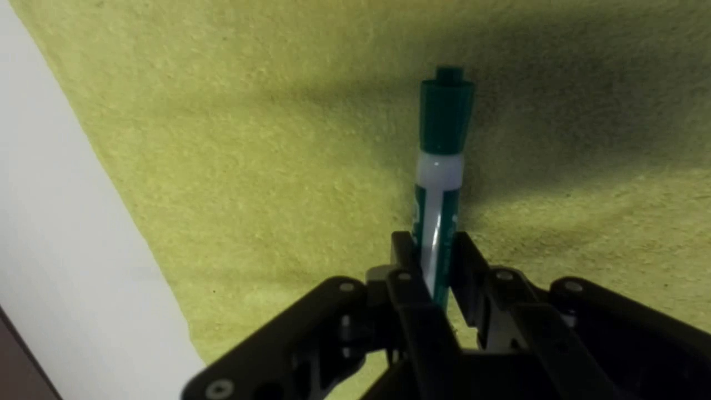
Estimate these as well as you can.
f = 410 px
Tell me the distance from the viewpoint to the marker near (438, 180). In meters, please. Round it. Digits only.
0.15
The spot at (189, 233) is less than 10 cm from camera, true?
No.
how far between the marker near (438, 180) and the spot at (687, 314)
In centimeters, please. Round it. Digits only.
14
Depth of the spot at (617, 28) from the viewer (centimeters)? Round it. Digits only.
14
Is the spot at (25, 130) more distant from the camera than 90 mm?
Yes.
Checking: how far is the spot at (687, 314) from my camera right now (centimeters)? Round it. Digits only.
18
